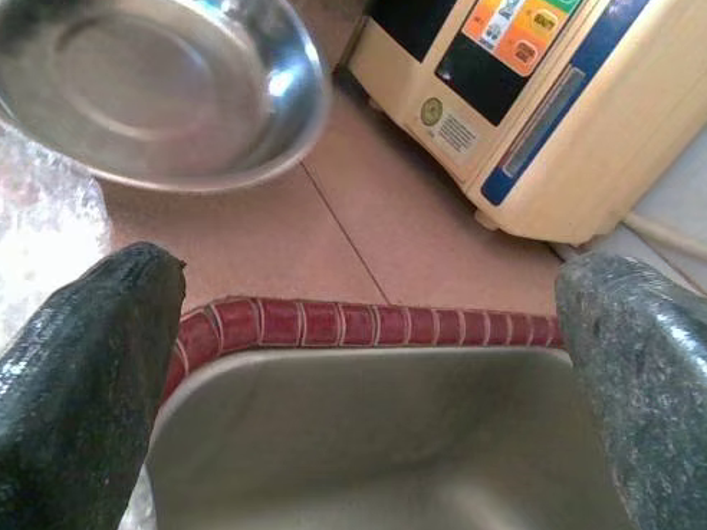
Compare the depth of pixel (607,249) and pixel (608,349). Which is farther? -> pixel (607,249)
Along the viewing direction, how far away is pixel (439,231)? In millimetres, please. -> 361
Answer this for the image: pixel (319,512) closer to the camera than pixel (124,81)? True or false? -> False
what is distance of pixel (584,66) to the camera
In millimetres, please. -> 309
